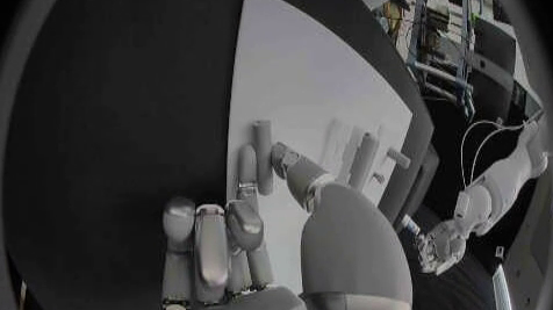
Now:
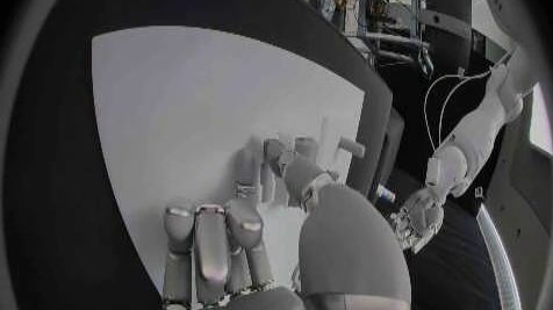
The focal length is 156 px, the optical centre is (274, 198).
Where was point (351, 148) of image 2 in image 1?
[397, 157]
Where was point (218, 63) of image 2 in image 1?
[325, 48]
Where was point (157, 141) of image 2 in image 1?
[274, 83]
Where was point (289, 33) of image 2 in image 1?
[369, 45]
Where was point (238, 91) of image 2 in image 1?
[333, 75]
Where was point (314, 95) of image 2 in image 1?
[377, 101]
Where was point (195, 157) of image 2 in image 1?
[295, 111]
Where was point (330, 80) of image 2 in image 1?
[389, 94]
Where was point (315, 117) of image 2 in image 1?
[375, 120]
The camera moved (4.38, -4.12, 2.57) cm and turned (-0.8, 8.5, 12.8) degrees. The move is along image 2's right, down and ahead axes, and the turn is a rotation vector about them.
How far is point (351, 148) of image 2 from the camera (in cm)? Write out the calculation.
In image 1: (397, 157)
Lens distortion: too large to triangulate
Depth by eye ≈ 22.5 cm
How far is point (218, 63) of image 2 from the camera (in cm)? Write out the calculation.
In image 1: (325, 48)
Lens distortion: too large to triangulate
Depth by eye ≈ 9.3 cm
